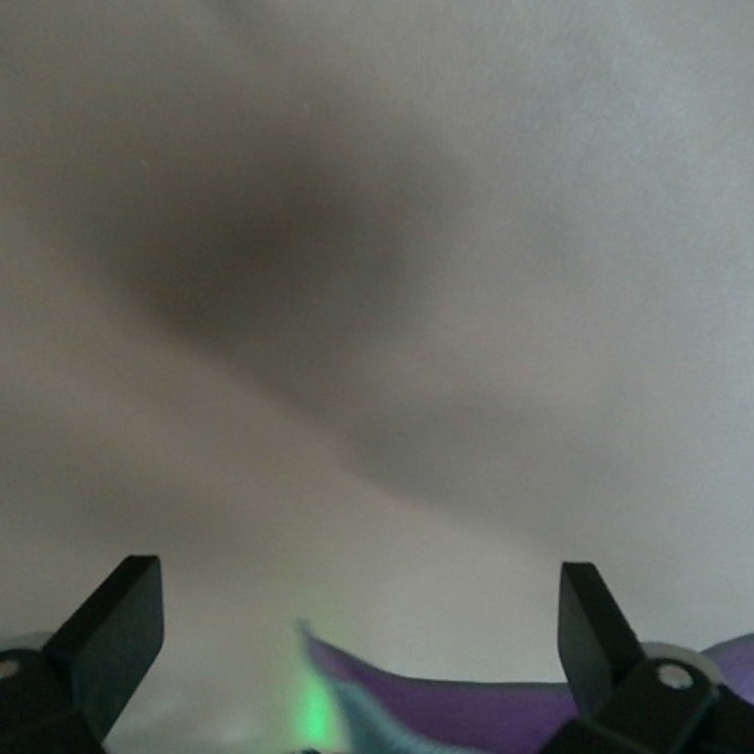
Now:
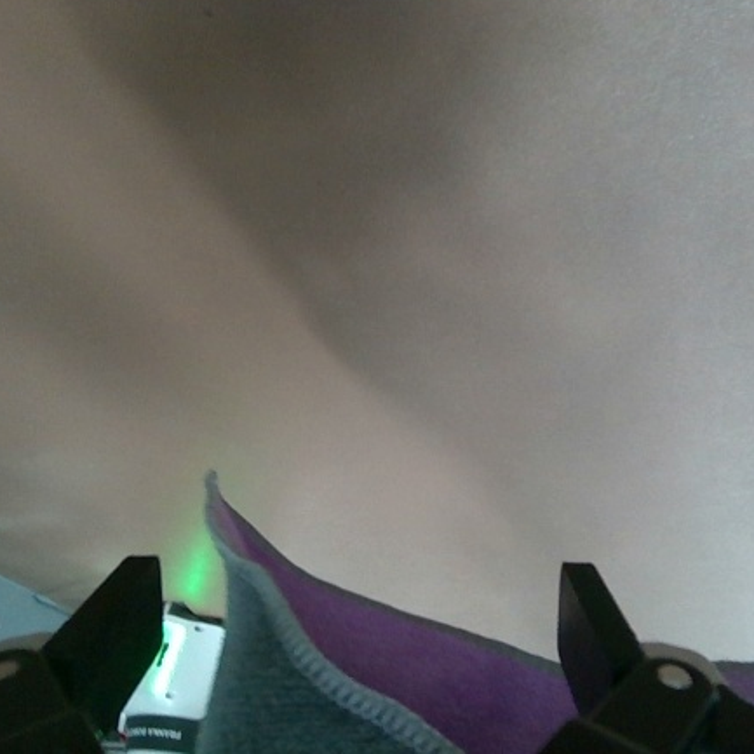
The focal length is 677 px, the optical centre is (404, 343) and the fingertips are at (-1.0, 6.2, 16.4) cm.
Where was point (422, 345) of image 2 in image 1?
[439, 453]
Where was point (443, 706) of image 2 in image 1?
[528, 748]
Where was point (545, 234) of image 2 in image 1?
[500, 339]
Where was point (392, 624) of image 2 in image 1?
[480, 695]
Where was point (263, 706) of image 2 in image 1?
out of view
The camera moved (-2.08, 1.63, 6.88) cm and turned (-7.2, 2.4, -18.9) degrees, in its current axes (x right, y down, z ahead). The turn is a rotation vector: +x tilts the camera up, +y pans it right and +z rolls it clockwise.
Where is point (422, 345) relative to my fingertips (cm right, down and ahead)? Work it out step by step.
Same point in image 1: (439, 453)
Lens distortion: small
Without the rotation = (439, 453) rotated by (7.2, -2.4, 18.9) degrees = (388, 369)
Disparity in x = 388 - 422 = -34 px
Pixels from centre = 388 - 404 = -16 px
Depth = (focal length * move right - pixels from centre * move ahead) / disparity = (677 * (-2.08) - (-16) * 6.88) / (-34) = (-1408.16 - (-110.08)) / (-34) = -1298.08 / (-34) = 38.2 cm
Right of the camera = (x - centre x) * depth / focal length = (422 - 404) * 38.2 / 677 = 1.0 cm
Down from the camera = (y - centre y) * depth / focal length = (345 - 343) * 38.2 / 677 = 0.1 cm
From the fingertips = (right, down, depth) - fingertips = (1.0, 0.1, 38.2) - (-1.0, 6.2, 16.4) = (2.0, -6.1, 21.8) cm
If I closed now, would that point be between the fingertips? no
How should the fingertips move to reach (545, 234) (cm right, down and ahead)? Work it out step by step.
Same point in image 1: (500, 339)
Lens distortion: small
Without the rotation = (500, 339) rotated by (7.2, -2.4, 18.9) degrees = (482, 282)
Disparity in x = 482 - 545 = -63 px
Pixels from centre = 482 - 404 = 78 px
Depth = (focal length * move right - pixels from centre * move ahead) / disparity = (677 * (-2.08) - 78 * 6.88) / (-63) = (-1408.16 - 536.64) / (-63) = -1944.8 / (-63) = 30.9 cm
Right of the camera = (x - centre x) * depth / focal length = (545 - 404) * 30.9 / 677 = 6.4 cm
Down from the camera = (y - centre y) * depth / focal length = (234 - 343) * 30.9 / 677 = -5.0 cm
From the fingertips = (right, down, depth) - fingertips = (6.4, -5.0, 30.9) - (-1.0, 6.2, 16.4) = (7.4, -11.2, 14.5) cm
If I closed now, would that point be between the fingertips? no
